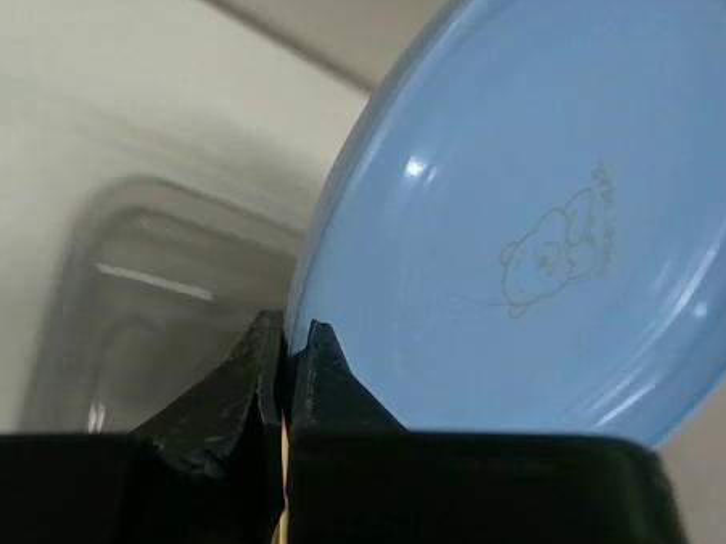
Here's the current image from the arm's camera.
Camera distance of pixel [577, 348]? Roughly 23.1 cm from the viewpoint.
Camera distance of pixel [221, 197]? Roughly 44.3 cm from the viewpoint.
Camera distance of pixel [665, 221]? Roughly 22.5 cm from the viewpoint.
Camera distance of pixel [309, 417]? Roughly 8.5 cm from the viewpoint.
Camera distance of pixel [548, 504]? Roughly 3.3 cm from the viewpoint.
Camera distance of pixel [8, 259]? Roughly 34.3 cm from the viewpoint.
